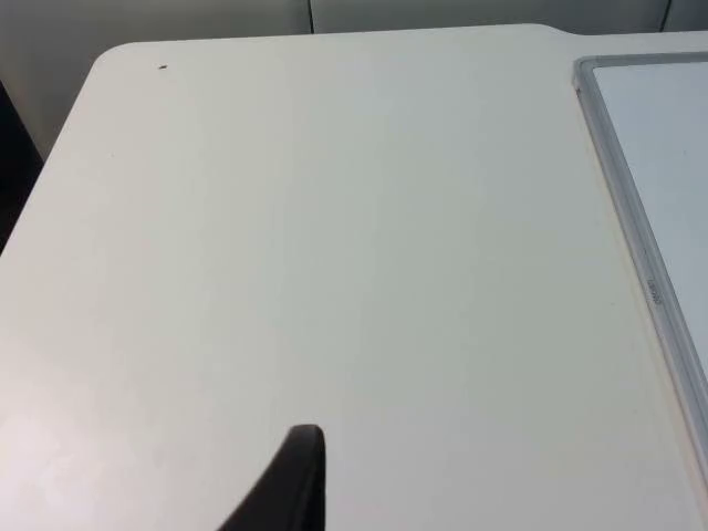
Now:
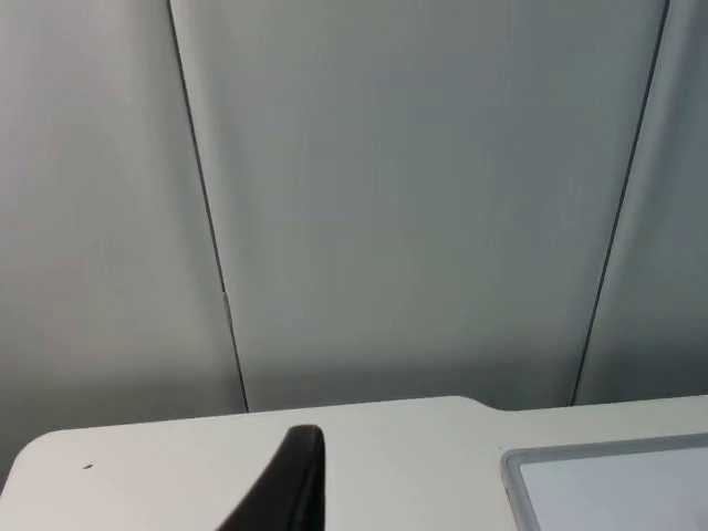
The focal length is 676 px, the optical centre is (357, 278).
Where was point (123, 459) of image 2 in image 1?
[197, 64]
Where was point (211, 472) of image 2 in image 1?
[281, 75]
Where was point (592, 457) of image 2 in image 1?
[670, 65]
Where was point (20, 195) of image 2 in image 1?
out of view
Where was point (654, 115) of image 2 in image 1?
out of view
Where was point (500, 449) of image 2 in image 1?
[573, 61]
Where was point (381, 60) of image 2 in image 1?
out of view
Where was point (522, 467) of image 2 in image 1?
[596, 70]
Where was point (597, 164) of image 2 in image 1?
out of view
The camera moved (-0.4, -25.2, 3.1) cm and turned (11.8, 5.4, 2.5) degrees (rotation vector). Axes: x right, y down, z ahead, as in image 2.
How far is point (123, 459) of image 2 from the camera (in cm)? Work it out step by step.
In image 1: (197, 64)
Lens distortion: small
Without the rotation = (197, 64) rotated by (-11.8, -5.4, -2.5) degrees = (130, 214)
Parallax in y = 214 - 459 = -245 px
Pixels from centre = 214 - 278 = -64 px
Depth = (focal length × move down - pixels from centre × move ahead) / parallax = (676 × (-25.2) - (-64) × 3.1) / (-245) = (-17035.2 - (-198.4)) / (-245) = -16836.8 / (-245) = 68.7 cm
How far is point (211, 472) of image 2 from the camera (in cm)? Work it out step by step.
In image 1: (281, 75)
Lens distortion: small
Without the rotation = (281, 75) rotated by (-11.8, -5.4, -2.5) degrees = (214, 223)
Parallax in y = 223 - 472 = -249 px
Pixels from centre = 223 - 278 = -55 px
Depth = (focal length × move down - pixels from centre × move ahead) / parallax = (676 × (-25.2) - (-55) × 3.1) / (-249) = (-17035.2 - (-170.5)) / (-249) = -16864.7 / (-249) = 67.7 cm
